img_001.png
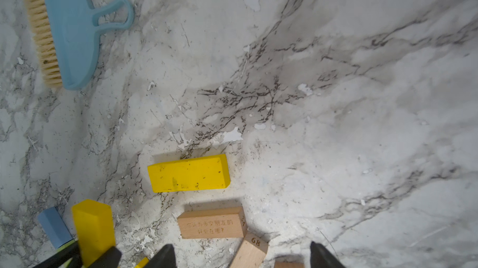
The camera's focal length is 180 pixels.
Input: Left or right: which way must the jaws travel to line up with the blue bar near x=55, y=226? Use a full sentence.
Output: Measured against the claw, the blue bar near x=55, y=226 lies left.
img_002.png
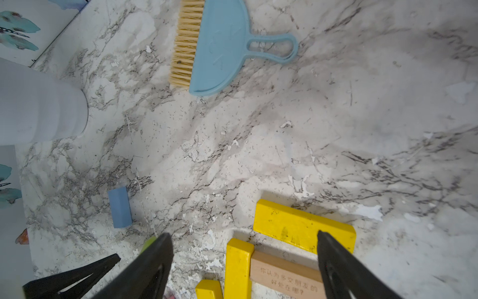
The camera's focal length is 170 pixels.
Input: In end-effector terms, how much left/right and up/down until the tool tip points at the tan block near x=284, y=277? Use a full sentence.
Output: To aim the arm at the tan block near x=284, y=277, jog it 4.5cm right and 9.9cm down.
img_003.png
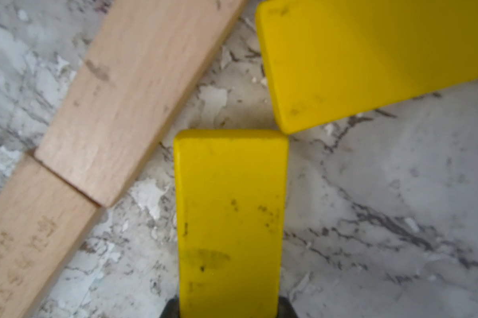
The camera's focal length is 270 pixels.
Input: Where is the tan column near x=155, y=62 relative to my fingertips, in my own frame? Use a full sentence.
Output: Measured from the fingertips in the gripper frame, the tan column near x=155, y=62 lies 1.7cm left, 7.9cm up and 0.7cm forward.
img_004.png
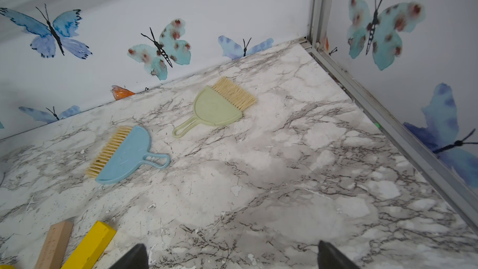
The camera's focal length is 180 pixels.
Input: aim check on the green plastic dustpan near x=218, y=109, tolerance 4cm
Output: Yes.
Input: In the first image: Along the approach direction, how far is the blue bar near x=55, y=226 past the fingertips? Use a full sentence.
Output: Along where the gripper points, the separation between its tips and the blue bar near x=55, y=226 is 14.1cm.
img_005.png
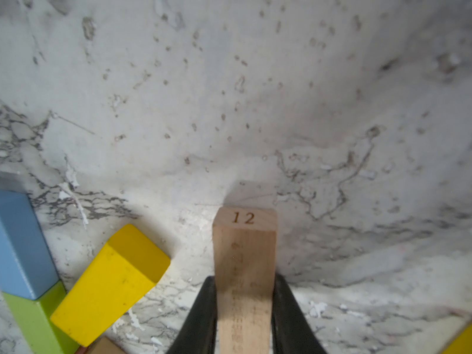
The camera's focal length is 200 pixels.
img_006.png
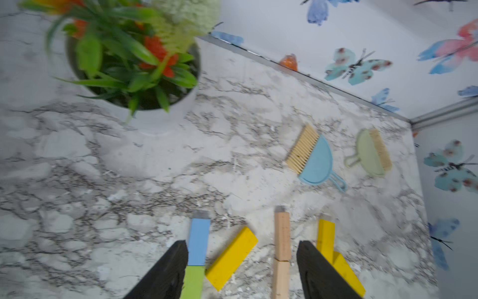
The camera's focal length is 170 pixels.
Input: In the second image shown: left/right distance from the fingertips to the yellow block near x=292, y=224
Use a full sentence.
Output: To be in line with the yellow block near x=292, y=224, the fingertips should slide 5.0cm right.
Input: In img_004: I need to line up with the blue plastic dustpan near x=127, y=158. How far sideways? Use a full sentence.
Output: Lining my fingers up with the blue plastic dustpan near x=127, y=158 takes a sideways move of 18.3cm left.
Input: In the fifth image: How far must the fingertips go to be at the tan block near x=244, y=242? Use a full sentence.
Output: The distance separating the tan block near x=244, y=242 from the fingertips is 3.2cm.
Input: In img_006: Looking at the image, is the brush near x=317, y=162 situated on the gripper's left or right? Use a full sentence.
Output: The brush near x=317, y=162 lies to the gripper's right.
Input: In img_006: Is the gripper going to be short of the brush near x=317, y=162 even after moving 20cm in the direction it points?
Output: Yes.
